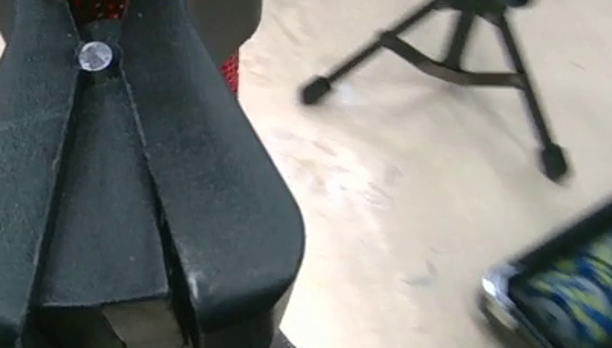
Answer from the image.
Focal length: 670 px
Input: How far is the spot at pixel (x=74, y=230) from where the picture was taken? Report lengths in millimetres.
Output: 68 millimeters
Input: Could you check which is nearer to the camera, the spot at pixel (x=178, y=235) or the spot at pixel (x=511, y=39)?
Output: The spot at pixel (x=178, y=235)
Input: As seen in the photo, which lies farther from the camera: the spot at pixel (x=488, y=259) or the spot at pixel (x=54, y=305)?
Output: The spot at pixel (x=488, y=259)
Input: How far away does the spot at pixel (x=178, y=201) sit from the point where this was shot? Report lengths in millimetres.
Output: 69 millimeters
Input: What is the depth value of the spot at pixel (x=107, y=66)? Report lengths in millimetres.
Output: 83 millimeters
